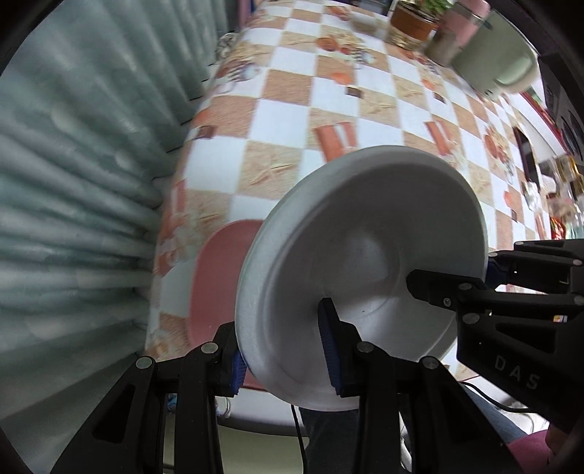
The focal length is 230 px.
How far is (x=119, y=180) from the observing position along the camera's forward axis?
41.8 centimetres

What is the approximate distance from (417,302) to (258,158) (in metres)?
0.174

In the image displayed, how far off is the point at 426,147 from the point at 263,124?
191 mm

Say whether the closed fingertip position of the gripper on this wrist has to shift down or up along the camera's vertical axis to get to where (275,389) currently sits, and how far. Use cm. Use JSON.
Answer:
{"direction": "down", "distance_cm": 2.5}

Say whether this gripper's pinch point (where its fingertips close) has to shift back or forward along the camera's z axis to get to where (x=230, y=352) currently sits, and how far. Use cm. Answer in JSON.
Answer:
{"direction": "back", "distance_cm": 5.4}

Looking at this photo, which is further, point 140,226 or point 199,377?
point 140,226

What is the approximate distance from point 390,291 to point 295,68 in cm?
26.3

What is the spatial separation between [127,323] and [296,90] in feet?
2.289

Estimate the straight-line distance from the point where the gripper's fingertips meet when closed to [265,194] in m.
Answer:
0.101

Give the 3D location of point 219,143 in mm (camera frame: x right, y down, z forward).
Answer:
(-65, -99, 190)

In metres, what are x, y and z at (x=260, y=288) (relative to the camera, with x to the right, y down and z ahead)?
(-0.010, 0.014, 0.077)

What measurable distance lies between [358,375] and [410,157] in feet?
0.278

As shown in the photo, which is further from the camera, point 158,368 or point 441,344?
point 441,344

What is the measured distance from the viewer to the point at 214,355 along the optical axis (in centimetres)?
7.2

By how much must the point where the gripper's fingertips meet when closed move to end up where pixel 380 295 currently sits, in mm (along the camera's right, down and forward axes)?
(58, -5, 0)

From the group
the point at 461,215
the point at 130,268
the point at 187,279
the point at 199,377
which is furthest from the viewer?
the point at 130,268

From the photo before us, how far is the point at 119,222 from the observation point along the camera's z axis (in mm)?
450

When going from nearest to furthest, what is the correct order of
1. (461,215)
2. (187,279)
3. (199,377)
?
(199,377) < (461,215) < (187,279)

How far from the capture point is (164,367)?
2.68 inches

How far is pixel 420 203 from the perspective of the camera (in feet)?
0.329

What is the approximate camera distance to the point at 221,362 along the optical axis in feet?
0.239

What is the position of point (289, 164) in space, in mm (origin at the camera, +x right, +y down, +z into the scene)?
(1, -76, 195)

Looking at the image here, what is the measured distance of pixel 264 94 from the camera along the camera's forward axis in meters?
0.201

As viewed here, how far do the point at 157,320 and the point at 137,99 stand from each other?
0.570m

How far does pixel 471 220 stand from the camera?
0.093 meters

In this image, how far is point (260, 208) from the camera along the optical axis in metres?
0.186

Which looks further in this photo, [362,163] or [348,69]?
[348,69]
